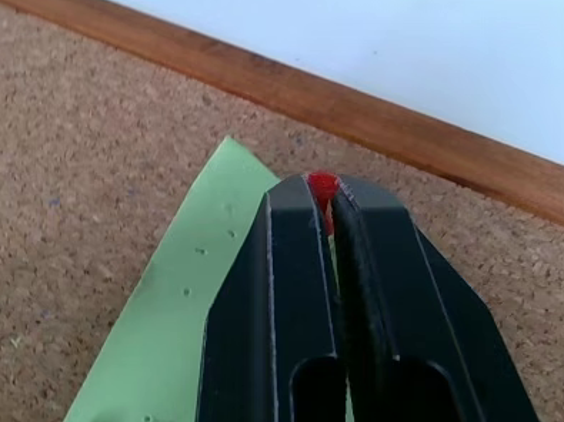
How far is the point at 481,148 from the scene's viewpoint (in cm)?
15.1

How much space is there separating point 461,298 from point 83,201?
0.097 meters

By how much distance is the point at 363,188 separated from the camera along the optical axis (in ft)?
0.305

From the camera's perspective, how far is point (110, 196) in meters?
0.136

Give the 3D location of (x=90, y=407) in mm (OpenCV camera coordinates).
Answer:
(-36, 37, 106)

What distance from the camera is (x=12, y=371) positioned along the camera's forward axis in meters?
0.109

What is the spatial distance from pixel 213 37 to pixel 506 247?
0.374 ft

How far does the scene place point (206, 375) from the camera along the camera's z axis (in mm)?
63

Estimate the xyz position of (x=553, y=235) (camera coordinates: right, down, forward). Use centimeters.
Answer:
(6.5, 0.6, 13.8)

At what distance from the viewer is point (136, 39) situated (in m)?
0.174

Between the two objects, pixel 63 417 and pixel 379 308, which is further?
pixel 63 417

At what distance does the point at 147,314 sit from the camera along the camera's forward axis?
11.8cm

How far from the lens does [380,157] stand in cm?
15.0

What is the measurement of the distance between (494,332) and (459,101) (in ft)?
0.397

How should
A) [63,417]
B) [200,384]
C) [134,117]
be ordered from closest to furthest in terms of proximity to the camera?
[200,384]
[63,417]
[134,117]

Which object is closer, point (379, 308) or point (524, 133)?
point (379, 308)

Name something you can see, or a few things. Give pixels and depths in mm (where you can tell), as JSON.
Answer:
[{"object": "green note", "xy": [183, 365]}, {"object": "red pushpin", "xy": [321, 183], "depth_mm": 101}]

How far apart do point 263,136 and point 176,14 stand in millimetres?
73
